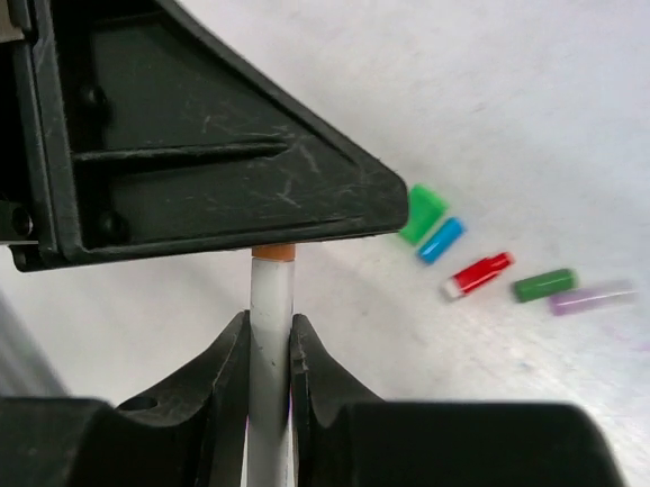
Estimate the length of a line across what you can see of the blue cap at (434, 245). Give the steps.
Actual size ≈ 3.2 cm
Edges: (421, 259), (459, 221)
Size in pixels = sqrt((459 - 421)^2 + (259 - 221)^2) = 54 px
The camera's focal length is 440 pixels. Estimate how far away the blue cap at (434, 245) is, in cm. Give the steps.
Depth = focal length * actual size / size in pixels = 440 * 3.2 / 54 = 26.1 cm
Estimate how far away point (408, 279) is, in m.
0.277
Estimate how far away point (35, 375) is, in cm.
36.9
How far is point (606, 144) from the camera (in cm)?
25.3
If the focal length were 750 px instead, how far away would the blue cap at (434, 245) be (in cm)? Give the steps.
Depth = focal length * actual size / size in pixels = 750 * 3.2 / 54 = 44.4 cm
